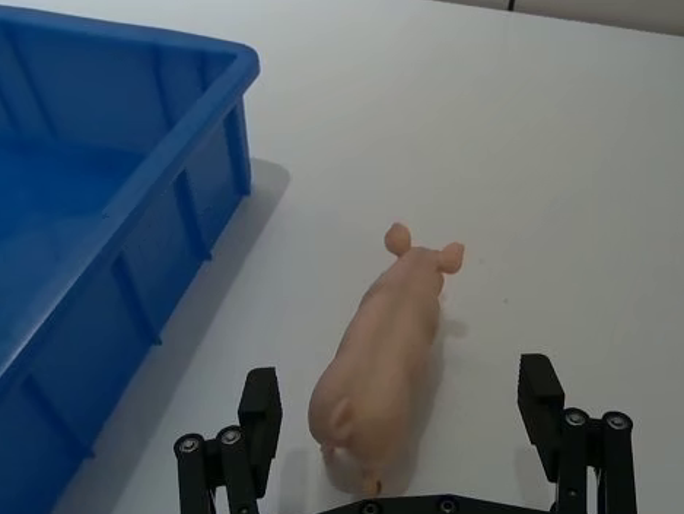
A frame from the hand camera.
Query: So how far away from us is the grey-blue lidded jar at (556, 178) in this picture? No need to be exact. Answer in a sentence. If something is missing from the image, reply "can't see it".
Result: can't see it
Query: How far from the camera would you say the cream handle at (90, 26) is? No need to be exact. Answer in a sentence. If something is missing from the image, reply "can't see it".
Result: can't see it
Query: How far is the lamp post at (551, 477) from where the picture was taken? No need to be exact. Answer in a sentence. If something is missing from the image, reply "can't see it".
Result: can't see it
